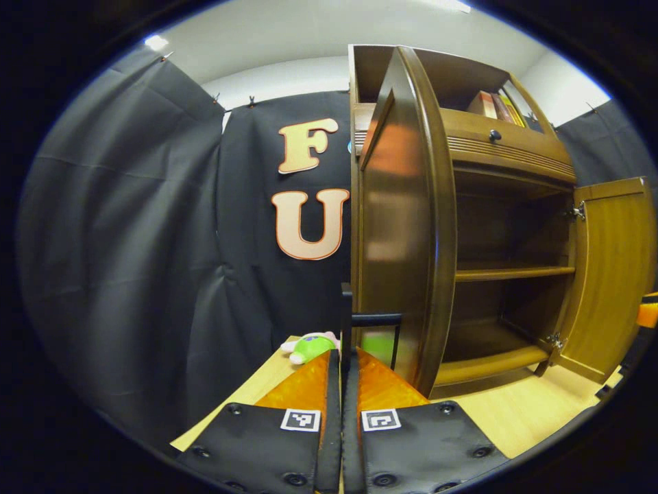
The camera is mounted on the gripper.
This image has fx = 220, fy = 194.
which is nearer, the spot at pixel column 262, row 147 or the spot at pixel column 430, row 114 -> the spot at pixel column 430, row 114
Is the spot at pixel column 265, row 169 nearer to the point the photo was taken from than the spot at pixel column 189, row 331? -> nope
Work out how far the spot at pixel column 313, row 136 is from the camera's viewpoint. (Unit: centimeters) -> 83.7 cm
